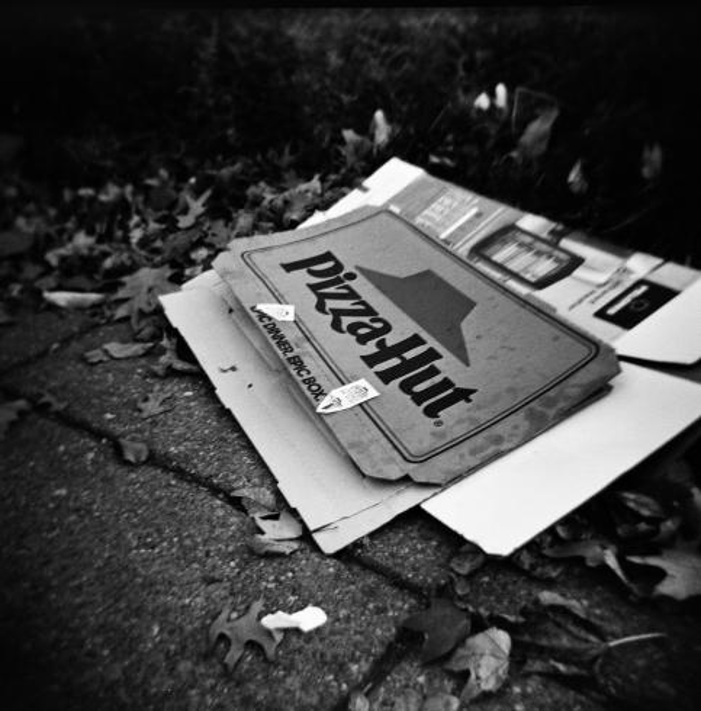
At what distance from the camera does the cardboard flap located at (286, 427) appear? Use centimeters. Roughly 99.2 cm.
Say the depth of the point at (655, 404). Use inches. I'd say 36.2 in.
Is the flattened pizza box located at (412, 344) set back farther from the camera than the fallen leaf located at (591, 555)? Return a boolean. true
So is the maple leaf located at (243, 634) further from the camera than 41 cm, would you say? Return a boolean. true
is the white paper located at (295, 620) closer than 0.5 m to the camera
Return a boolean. false
